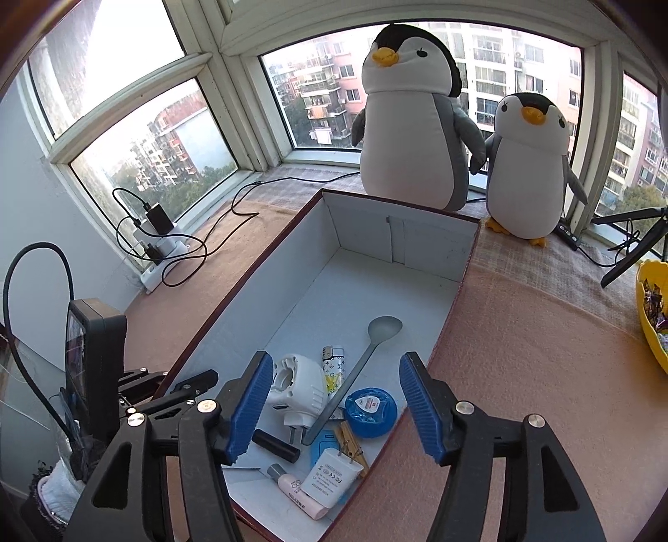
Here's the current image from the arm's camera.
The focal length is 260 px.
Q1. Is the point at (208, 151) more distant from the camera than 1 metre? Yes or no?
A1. no

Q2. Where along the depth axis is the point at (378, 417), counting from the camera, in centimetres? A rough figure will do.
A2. It's roughly 20 centimetres from the lens.

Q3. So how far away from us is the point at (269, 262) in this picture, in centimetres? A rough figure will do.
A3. Close to 26 centimetres.

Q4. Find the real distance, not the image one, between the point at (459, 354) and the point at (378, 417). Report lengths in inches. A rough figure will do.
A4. The distance is about 4 inches.

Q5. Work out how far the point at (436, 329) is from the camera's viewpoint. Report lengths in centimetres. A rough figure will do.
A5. Its depth is about 27 centimetres.

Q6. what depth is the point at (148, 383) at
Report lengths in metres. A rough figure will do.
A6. It's 0.18 metres away.

